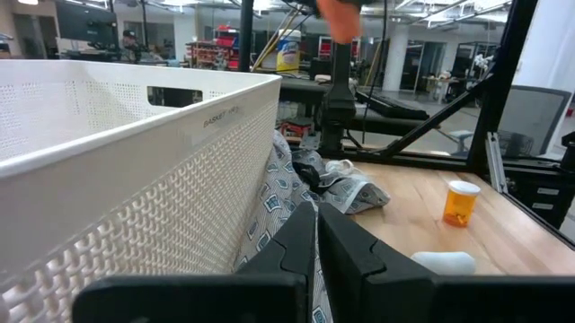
To point right at the cylinder, I need to shift 6.9 inches to the right and 6.9 inches down.
The approach depth from the fingertips to the cylinder is about 7.4 inches.
